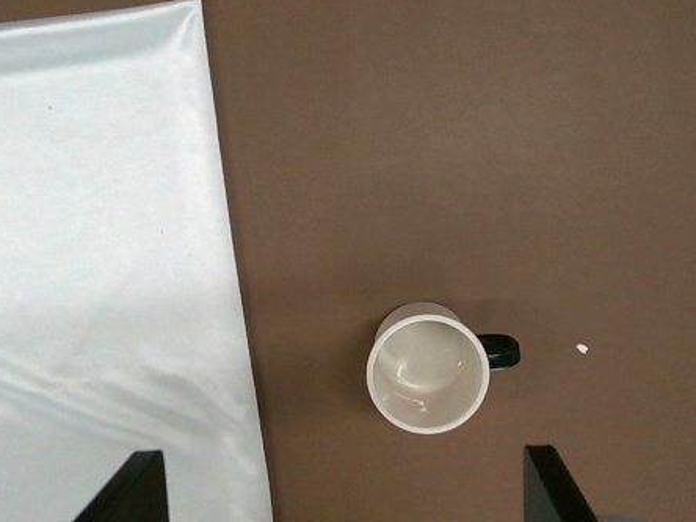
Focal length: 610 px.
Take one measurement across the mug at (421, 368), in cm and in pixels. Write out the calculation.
Actual span: about 9.9 cm
Edges: (379, 328), (472, 415)
Apparent span = sqrt((472 - 379)^2 + (415 - 328)^2) = 127 px
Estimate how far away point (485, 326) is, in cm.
55.7
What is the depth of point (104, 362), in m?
0.557
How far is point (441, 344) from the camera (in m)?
0.553
